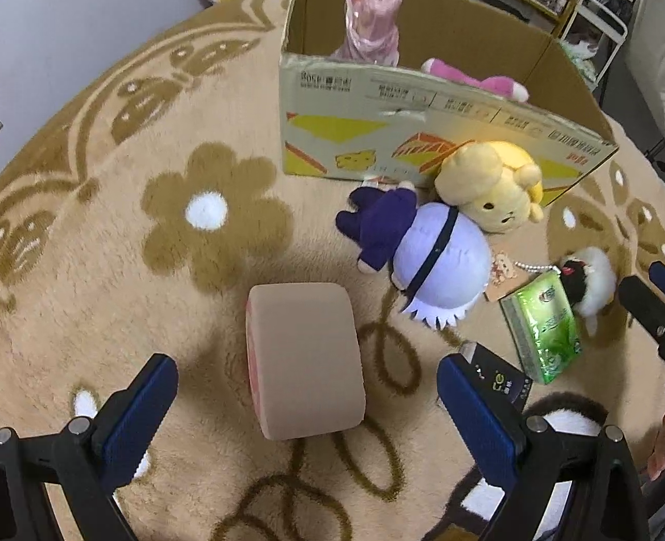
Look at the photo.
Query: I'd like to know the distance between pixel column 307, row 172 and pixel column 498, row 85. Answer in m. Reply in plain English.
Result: Close to 0.188 m.
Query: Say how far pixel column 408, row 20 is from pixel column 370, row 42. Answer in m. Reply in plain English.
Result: It comes to 0.157 m.
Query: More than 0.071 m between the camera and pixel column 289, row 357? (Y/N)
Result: Y
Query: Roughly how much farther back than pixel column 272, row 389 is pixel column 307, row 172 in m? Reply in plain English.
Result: Roughly 0.093 m farther from the camera.
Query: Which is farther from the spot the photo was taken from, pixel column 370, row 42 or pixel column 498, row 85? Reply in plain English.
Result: Pixel column 498, row 85 is further.
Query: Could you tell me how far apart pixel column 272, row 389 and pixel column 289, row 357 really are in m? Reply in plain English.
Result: That's roughly 0.017 m.
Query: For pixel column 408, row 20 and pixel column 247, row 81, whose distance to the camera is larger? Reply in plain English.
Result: My answer is pixel column 247, row 81.
